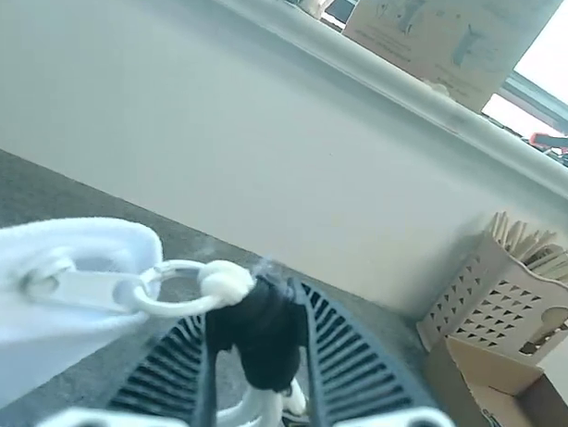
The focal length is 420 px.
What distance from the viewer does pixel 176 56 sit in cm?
43.2

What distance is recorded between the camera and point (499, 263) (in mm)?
532

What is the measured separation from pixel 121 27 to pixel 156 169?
0.150m

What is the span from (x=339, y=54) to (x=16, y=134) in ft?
1.166

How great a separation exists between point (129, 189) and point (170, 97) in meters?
0.117

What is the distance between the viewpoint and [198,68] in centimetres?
44.2

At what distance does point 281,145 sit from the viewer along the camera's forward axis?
19.62 inches

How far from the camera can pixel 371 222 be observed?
0.553 metres

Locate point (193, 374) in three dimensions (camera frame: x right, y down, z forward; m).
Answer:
(-0.020, 0.035, 0.092)

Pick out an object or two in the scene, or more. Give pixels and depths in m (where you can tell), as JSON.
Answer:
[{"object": "perforated basket", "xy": [495, 310]}, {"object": "pale wall", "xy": [221, 129], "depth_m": 0.476}]

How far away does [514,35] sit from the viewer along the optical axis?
1.618 feet

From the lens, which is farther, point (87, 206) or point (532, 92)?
point (532, 92)

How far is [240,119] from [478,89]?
11.69 inches

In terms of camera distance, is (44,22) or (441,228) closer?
(44,22)

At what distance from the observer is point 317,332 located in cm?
10.5

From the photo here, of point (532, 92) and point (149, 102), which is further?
point (532, 92)

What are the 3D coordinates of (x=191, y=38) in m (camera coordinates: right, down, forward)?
(-0.093, -0.177, 0.428)

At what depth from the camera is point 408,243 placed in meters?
0.567
